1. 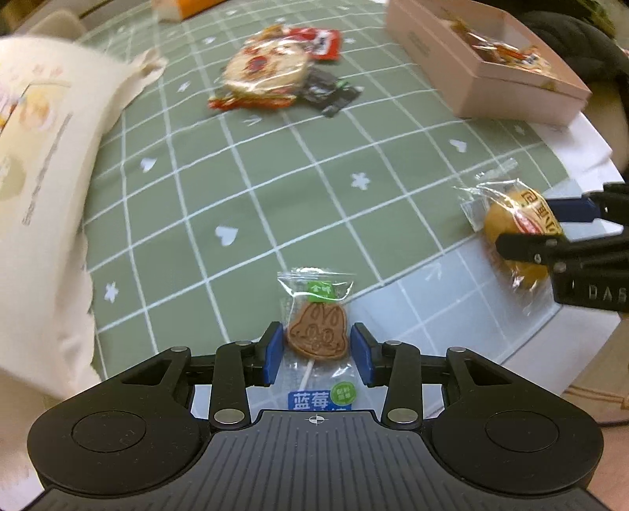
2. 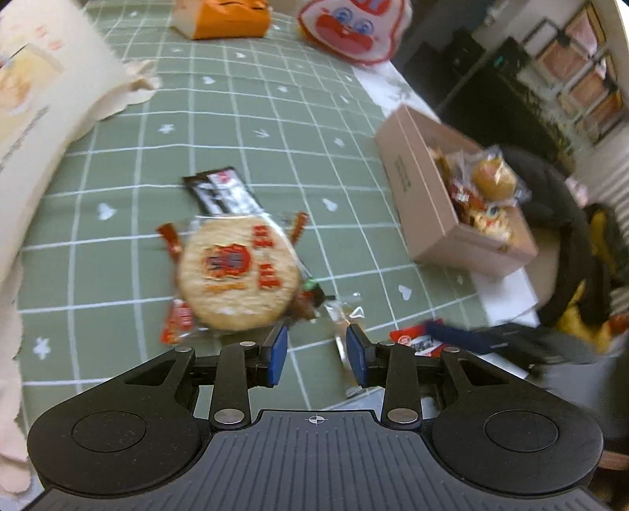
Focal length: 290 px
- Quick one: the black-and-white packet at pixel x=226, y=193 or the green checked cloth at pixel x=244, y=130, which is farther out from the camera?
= green checked cloth
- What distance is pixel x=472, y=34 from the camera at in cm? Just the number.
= 159.2
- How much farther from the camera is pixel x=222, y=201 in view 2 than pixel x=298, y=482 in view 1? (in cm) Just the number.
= 17.4
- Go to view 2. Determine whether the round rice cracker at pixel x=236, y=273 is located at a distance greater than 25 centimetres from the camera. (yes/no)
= No.
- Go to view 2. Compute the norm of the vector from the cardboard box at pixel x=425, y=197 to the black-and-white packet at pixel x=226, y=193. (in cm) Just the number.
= 18.9
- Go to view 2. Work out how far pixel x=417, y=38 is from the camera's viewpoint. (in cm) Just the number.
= 221.1
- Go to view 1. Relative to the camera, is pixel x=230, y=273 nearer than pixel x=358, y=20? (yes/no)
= Yes.
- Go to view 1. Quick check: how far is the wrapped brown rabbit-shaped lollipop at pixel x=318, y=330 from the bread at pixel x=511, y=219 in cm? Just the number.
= 13.9
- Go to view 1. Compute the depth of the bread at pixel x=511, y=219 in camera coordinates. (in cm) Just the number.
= 15.7
